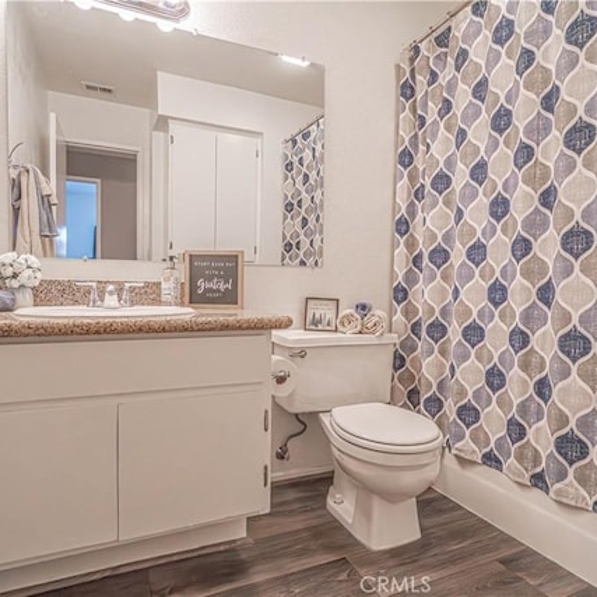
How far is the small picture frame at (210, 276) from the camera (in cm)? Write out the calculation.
Endpoints: (184, 279), (243, 279)
Physical span ≈ 24.3 cm
Apparent span = 243 − 184 = 59 px
Focal length ≈ 410 px
Depth = focal length × physical span / apparent span = 410 × 24.3 / 59 = 168.9 cm
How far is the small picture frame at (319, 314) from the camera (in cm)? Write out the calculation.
Endpoints: (304, 314), (339, 314)
Physical span ≈ 16.8 cm
Apparent span = 339 − 304 = 35 px
Depth = focal length × physical span / apparent span = 410 × 16.8 / 35 = 196.8 cm
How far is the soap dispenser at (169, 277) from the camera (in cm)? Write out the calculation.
Endpoints: (170, 256), (170, 305)
Physical span ≈ 19.5 cm
Apparent span = 305 − 256 = 49 px
Depth = focal length × physical span / apparent span = 410 × 19.5 / 49 = 163.2 cm
